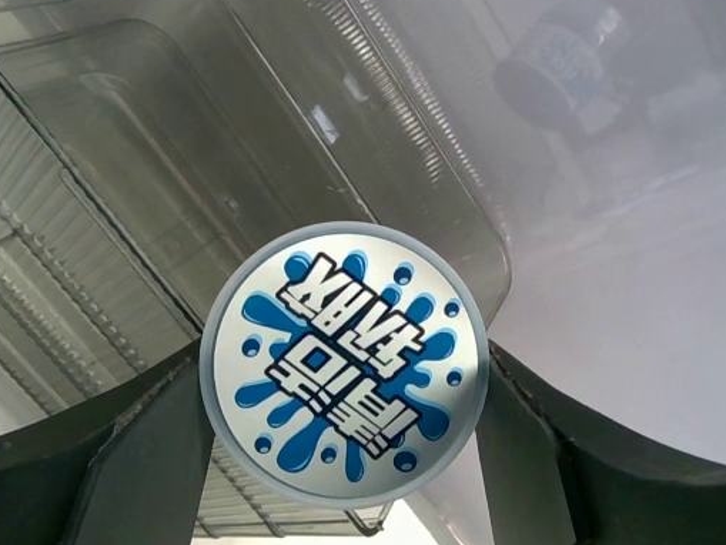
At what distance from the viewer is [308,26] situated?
0.968 feet

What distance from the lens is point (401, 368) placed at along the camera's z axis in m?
0.119

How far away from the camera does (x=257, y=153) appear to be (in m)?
0.316

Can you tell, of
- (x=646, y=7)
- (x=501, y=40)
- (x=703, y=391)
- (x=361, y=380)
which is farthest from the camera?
(x=703, y=391)

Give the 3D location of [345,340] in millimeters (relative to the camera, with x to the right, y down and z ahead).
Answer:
(-4, 15, 121)

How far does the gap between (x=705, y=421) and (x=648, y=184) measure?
0.149m

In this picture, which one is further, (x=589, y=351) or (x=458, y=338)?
(x=589, y=351)

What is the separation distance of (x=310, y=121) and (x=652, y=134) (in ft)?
0.576

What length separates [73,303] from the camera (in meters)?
0.196

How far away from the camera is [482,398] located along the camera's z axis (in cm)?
12.0

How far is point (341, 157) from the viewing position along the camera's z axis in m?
0.321

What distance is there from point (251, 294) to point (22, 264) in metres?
0.129

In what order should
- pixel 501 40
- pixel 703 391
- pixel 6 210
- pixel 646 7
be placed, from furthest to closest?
pixel 703 391 → pixel 501 40 → pixel 646 7 → pixel 6 210

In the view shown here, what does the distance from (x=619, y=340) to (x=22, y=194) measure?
0.292 metres

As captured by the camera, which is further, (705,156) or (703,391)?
(703,391)

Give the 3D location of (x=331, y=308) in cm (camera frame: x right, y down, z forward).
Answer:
(-0.7, 0.8, 12.2)

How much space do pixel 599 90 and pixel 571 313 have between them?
0.126 meters

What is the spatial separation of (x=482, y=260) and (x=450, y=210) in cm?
3.5

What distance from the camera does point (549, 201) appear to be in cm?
29.3

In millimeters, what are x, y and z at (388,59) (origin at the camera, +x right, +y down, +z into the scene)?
(13, -111, 292)

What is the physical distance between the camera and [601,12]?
232mm

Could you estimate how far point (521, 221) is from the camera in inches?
12.10

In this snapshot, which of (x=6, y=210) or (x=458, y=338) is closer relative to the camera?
(x=458, y=338)
